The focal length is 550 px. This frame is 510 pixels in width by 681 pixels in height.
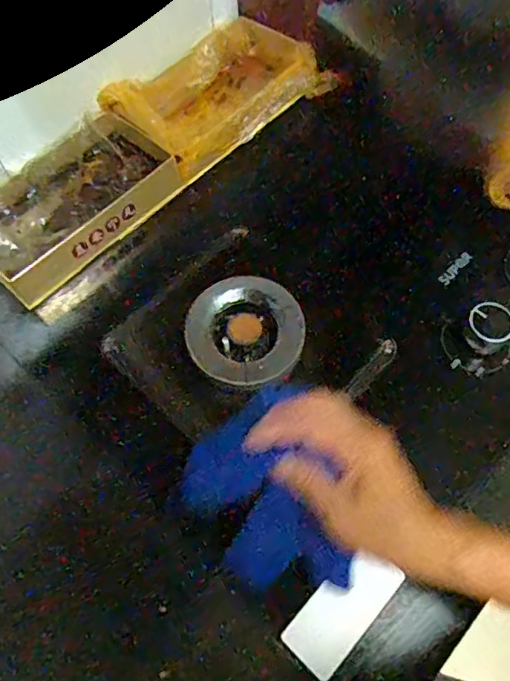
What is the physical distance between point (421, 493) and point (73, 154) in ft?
1.589

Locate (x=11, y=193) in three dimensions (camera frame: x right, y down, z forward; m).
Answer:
(-0.246, -0.149, 0.554)

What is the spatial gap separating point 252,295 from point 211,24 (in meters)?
0.371

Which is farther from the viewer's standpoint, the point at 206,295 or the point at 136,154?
the point at 136,154

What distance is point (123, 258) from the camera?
58.3 centimetres

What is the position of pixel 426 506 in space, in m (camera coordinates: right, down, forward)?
(0.105, 0.101, 0.336)

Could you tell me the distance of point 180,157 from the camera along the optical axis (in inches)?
22.02

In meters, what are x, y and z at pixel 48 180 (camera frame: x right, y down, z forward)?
(-0.217, -0.168, 0.575)

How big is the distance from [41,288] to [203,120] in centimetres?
26.0

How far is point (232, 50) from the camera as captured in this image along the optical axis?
2.171ft

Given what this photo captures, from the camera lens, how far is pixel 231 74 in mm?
665

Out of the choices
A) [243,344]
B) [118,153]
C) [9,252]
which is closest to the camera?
[243,344]

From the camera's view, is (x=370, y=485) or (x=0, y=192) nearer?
(x=370, y=485)

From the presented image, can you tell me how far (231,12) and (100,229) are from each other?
33.1cm

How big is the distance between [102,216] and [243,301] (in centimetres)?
17.5

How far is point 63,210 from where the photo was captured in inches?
22.96

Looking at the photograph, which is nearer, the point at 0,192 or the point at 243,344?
the point at 243,344

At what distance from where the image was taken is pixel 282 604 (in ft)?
1.368

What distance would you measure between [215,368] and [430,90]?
353 mm

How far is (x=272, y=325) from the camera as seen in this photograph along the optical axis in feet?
1.586

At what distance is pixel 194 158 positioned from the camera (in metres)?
0.569

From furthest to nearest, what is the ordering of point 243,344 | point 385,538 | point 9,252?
1. point 9,252
2. point 243,344
3. point 385,538

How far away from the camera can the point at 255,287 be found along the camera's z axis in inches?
19.38
